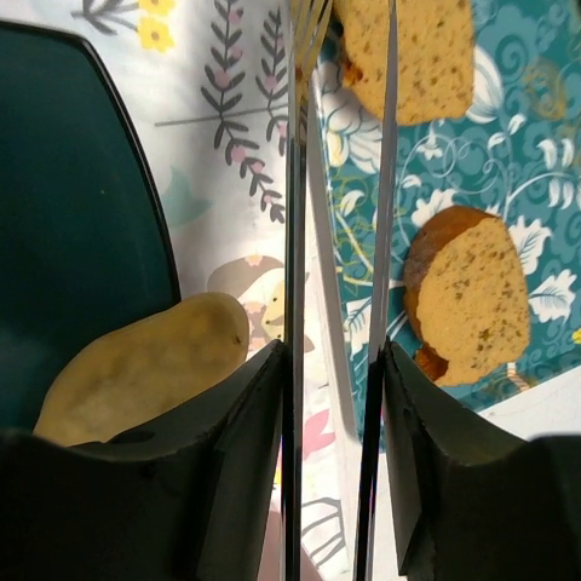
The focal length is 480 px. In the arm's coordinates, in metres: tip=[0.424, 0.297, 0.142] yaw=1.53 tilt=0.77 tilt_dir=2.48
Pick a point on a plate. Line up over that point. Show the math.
Plate: pixel (542, 154)
Going straight down, the gripper lands at: (229, 272)
Error right in the image ≈ 0.220 m
Error up in the image ≈ 0.063 m
Image right, in the arm's axes = (cos(yaw), sin(yaw)) = (cos(1.53), sin(1.53)) = (0.041, 0.999)
Image up, in the arm's axes = (-sin(yaw), cos(yaw)) = (-0.999, 0.041)
Move = error right × image right + error up × image up = 0.220 × (0.041, 0.999) + 0.063 × (-0.999, 0.041) = (-0.054, 0.222) m
Goal = tip + move = (0.424, 0.297) + (-0.054, 0.222) = (0.370, 0.519) m
Distance to move = √((-0.054)² + 0.222²) = 0.228 m
Lined up before the move (within 0.02 m)? 0.228 ≥ 0.02, so no
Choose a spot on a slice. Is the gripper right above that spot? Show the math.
Slice: pixel (465, 281)
Going straight down, the gripper lands at: (229, 272)
Error right in the image ≈ 0.138 m
Error up in the image ≈ -0.014 m
Image right, in the arm's axes = (cos(yaw), sin(yaw)) = (cos(1.53), sin(1.53)) = (0.041, 0.999)
Image up, in the arm's axes = (-sin(yaw), cos(yaw)) = (-0.999, 0.041)
Move = error right × image right + error up × image up = 0.138 × (0.041, 0.999) + (-0.014) × (-0.999, 0.041) = (0.020, 0.137) m
Goal = tip + move = (0.424, 0.297) + (0.020, 0.137) = (0.444, 0.434) m
Distance to move = √(0.020² + 0.137²) = 0.138 m
Lined up (within 0.02 m)? 0.138 ≥ 0.02, so no
